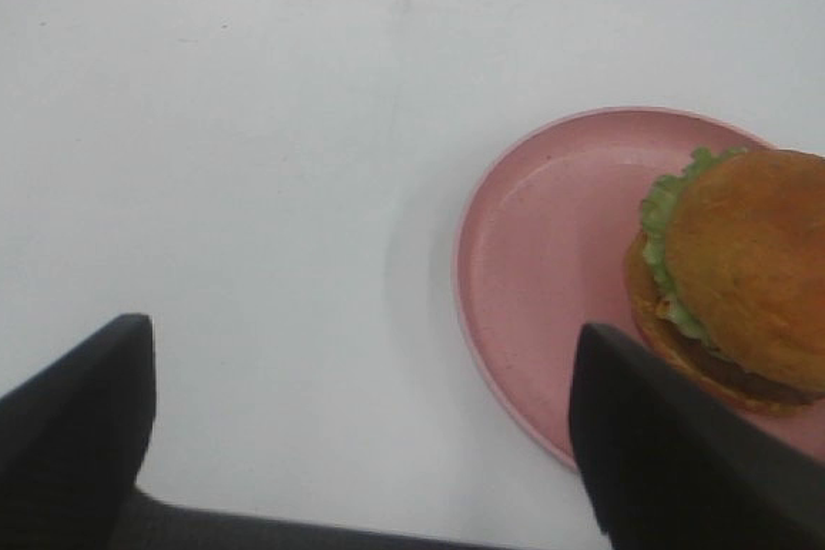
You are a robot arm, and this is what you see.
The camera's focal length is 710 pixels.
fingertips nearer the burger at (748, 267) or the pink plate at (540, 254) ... burger
